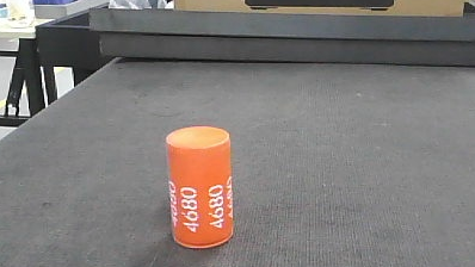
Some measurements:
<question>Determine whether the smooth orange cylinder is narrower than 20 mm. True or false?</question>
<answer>False</answer>
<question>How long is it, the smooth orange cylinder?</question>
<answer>Around 88 mm</answer>
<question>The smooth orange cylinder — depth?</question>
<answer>Around 397 mm</answer>
